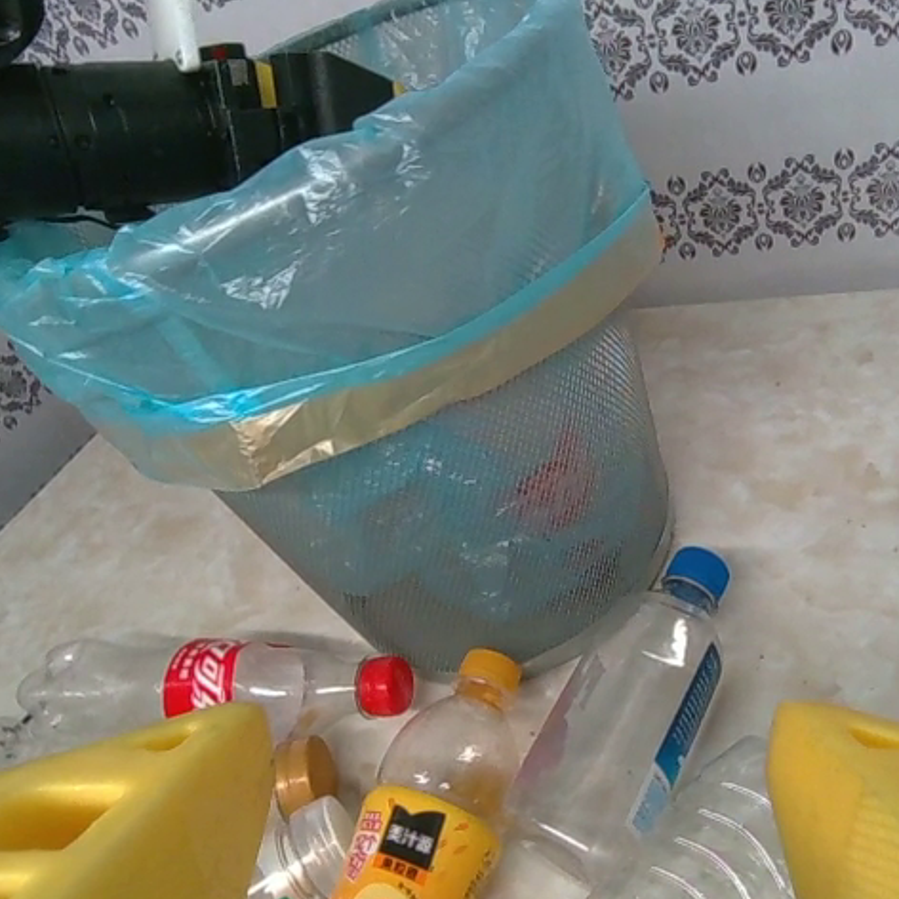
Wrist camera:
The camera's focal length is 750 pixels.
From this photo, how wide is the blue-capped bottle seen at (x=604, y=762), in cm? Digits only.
6.2
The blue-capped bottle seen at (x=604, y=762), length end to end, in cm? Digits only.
16.1
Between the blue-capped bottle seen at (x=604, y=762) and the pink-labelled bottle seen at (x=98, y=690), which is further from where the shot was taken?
pink-labelled bottle
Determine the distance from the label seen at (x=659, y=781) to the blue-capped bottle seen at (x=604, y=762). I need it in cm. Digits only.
2.4
